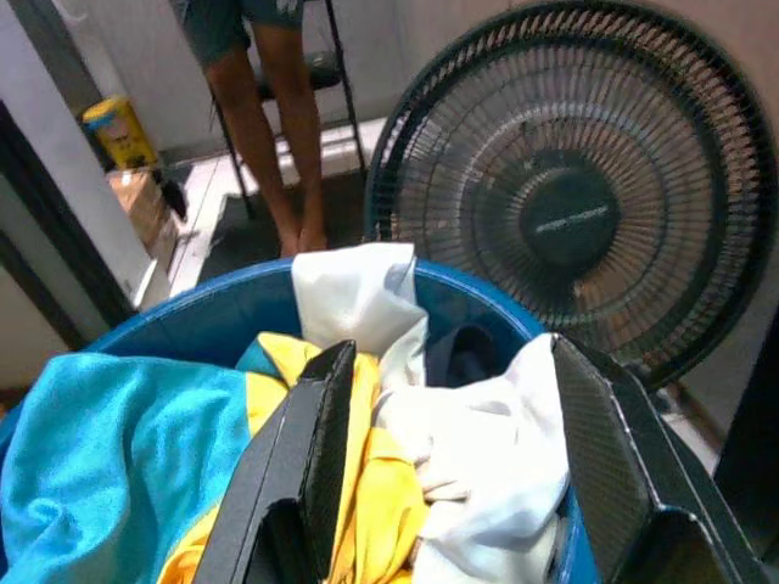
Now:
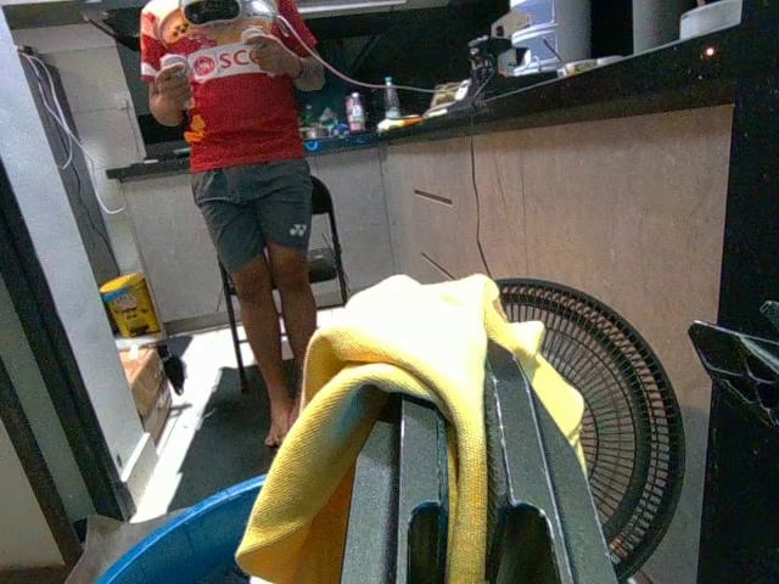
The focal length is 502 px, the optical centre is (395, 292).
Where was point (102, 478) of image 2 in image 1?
[113, 304]
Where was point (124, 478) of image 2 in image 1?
[137, 303]
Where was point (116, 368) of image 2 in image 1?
[104, 190]
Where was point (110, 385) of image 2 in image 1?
[101, 209]
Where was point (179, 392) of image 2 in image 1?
[184, 220]
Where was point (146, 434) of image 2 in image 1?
[153, 261]
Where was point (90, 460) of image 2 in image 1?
[96, 286]
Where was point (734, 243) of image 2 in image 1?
out of view
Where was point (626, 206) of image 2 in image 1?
out of view
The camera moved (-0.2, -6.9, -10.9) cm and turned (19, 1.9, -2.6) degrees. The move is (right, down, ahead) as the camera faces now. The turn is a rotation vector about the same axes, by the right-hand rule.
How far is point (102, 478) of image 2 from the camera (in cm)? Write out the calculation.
In image 1: (113, 304)
Lens distortion: small
Corrected for the turn = (113, 304) rotated by (-19, -1.9, 2.6) degrees = (68, 466)
Disparity in x = 68 - 102 = -34 px
Pixels from centre = 68 - 395 = -327 px
Depth = (focal length · move right - pixels from centre · move ahead) / disparity = (502 · (-0.2) - (-327) · (-10.9)) / (-34) = (-100.4 - 3564.3) / (-34) = -3664.7 / (-34) = 107.8 cm
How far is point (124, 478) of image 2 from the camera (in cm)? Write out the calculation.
In image 1: (137, 303)
Lens distortion: small
Corrected for the turn = (137, 303) rotated by (-19, -1.9, 2.6) degrees = (94, 465)
Disparity in x = 94 - 124 = -30 px
Pixels from centre = 94 - 395 = -301 px
Depth = (focal length · move right - pixels from centre · move ahead) / disparity = (502 · (-0.2) - (-301) · (-10.9)) / (-30) = (-100.4 - 3280.9) / (-30) = -3381.3 / (-30) = 112.7 cm
